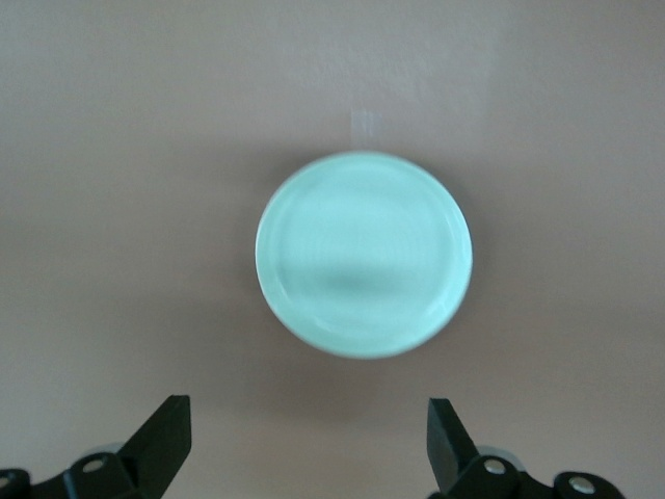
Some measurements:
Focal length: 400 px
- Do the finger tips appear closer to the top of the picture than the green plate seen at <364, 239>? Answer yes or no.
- No.
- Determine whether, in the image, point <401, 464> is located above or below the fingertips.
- Below.
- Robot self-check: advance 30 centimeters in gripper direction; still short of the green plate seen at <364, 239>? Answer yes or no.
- No.
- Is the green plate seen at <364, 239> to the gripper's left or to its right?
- Right.
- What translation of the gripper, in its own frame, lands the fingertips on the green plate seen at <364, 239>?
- 3.5 centimeters to the right; 5.8 centimeters up; 19.6 centimeters forward.
